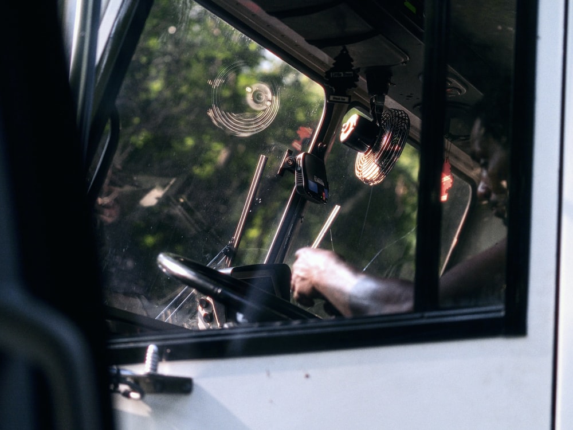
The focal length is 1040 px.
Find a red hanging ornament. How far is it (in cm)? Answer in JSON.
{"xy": [446, 180], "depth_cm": 267.2}
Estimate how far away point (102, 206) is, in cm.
290.5
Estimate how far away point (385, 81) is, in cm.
380.3
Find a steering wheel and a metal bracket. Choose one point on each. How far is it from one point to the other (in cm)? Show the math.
Steering wheel: at (230, 290), depth ~ 268.4 cm
Metal bracket: at (148, 379), depth ~ 232.0 cm
Gap in the image plane ~ 23.8 cm
Depth gap = 268.4 - 232.0 = 36.4 cm
Total distance = sqrt(gap in the image plane**2 + depth gap**2) = sqrt(23.8**2 + 36.4**2) = 43.5 cm
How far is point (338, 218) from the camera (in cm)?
370.9
